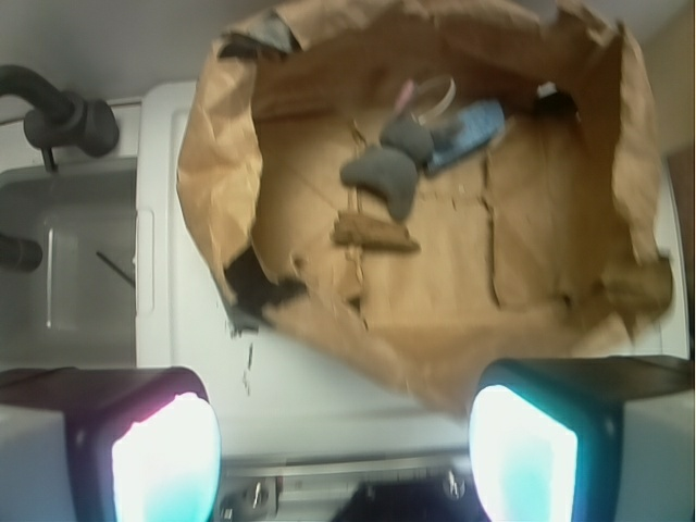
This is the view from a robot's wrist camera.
Along the viewing direction, how far away is the spot at pixel (483, 278)?
A: 450 mm
B: 771 mm
C: 153 mm
D: 262 mm
=> D: 262 mm
Along the viewing direction, how far away is the spot at pixel (667, 188)?
A: 269 mm
B: 476 mm
=> A: 269 mm
Along the viewing direction, how far away is the spot at pixel (121, 174)?
A: 334 mm
B: 580 mm
=> A: 334 mm
Along the viewing direction, how far away is the spot at pixel (431, 106)?
A: 57 mm
B: 249 mm
C: 119 mm
=> B: 249 mm
Along the viewing direction, how far away is the spot at pixel (396, 98)?
A: 555 mm
B: 265 mm
=> B: 265 mm
